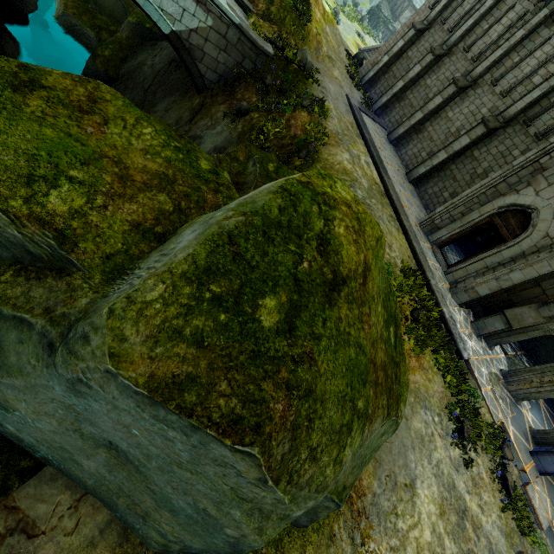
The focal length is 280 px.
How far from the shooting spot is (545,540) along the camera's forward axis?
8.45m

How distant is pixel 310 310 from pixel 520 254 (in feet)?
41.5

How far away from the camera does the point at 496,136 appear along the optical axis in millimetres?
14070

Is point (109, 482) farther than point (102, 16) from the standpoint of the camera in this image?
No

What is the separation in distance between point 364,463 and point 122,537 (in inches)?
138

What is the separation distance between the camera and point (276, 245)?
2658mm

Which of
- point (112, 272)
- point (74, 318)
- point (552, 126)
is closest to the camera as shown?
point (74, 318)

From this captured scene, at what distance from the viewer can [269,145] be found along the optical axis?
1263cm

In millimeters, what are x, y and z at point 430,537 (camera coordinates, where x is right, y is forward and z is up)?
(3428, 6180, -5803)

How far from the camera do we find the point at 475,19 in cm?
1542

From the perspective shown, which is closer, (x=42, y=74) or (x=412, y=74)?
(x=42, y=74)

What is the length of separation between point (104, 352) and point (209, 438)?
101cm

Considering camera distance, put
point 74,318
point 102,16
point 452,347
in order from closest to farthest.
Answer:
point 74,318 → point 452,347 → point 102,16

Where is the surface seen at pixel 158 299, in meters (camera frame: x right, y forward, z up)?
(-0.95, 2.24, -0.19)

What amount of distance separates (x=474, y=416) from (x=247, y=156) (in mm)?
11565

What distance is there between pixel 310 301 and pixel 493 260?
12.7 meters

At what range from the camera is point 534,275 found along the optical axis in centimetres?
1052

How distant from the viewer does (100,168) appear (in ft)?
11.0

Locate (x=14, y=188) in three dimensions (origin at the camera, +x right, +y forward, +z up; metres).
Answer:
(-2.62, 2.76, 0.88)

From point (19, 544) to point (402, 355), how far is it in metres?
5.46

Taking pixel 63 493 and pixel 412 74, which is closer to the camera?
pixel 63 493

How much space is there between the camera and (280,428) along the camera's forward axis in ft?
6.90

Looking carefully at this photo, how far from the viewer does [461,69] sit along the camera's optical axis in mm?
15953
